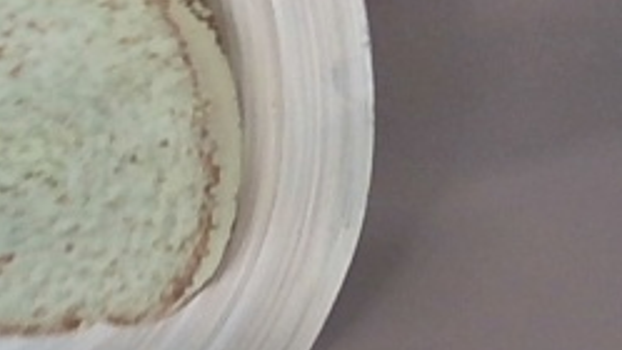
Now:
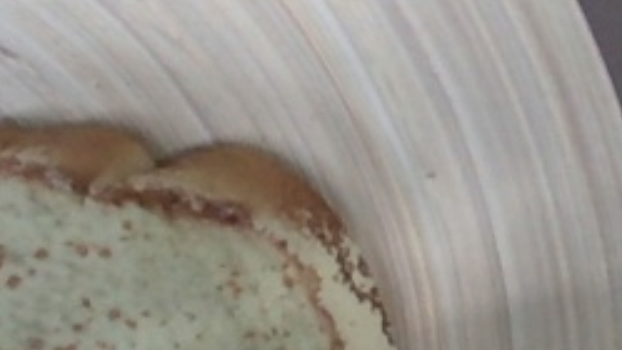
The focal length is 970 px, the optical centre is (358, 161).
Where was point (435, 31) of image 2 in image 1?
out of view
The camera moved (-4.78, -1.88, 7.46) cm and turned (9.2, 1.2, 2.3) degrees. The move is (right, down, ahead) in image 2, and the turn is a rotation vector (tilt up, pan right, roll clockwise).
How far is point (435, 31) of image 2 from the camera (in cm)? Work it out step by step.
Same point in image 1: out of view, so can't triangulate
Depth by eye ≈ 13.8 cm
